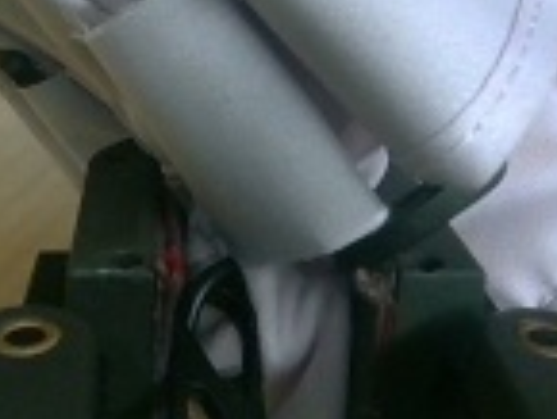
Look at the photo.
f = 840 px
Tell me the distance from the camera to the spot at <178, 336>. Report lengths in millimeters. 87mm
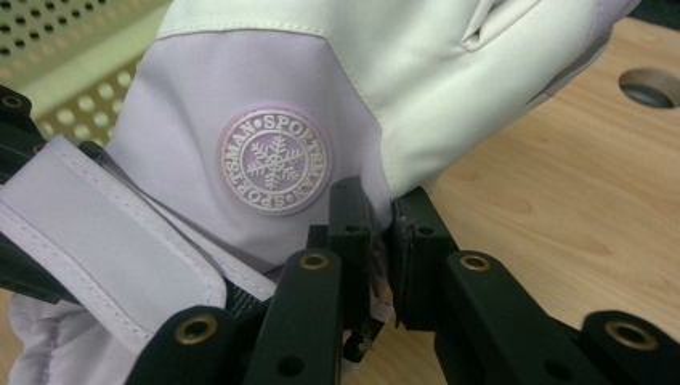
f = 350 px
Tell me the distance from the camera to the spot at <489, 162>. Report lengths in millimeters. 262mm
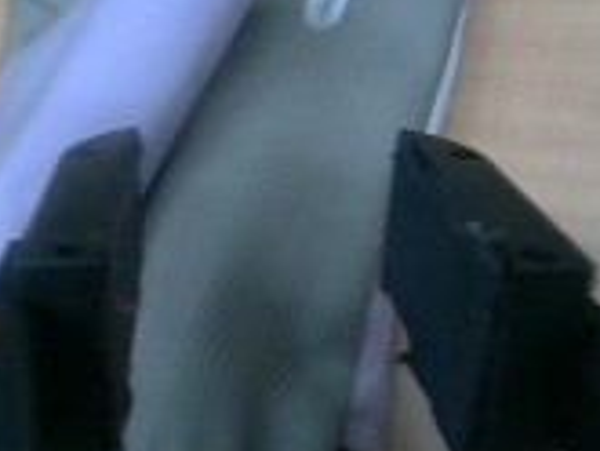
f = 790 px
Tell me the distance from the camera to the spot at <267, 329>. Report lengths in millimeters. 130mm
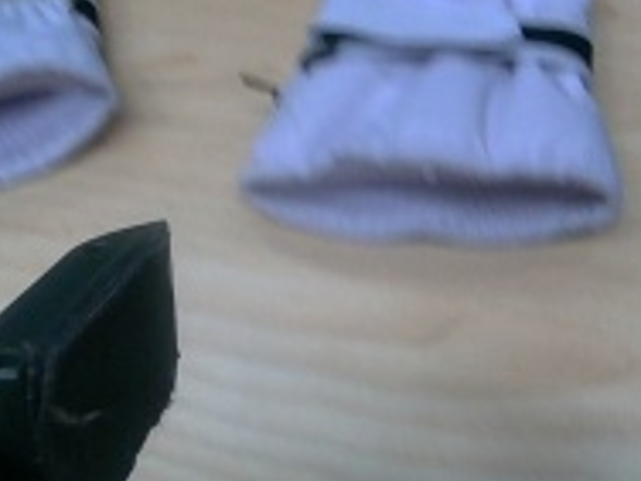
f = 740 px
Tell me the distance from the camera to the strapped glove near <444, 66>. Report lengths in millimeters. 232mm
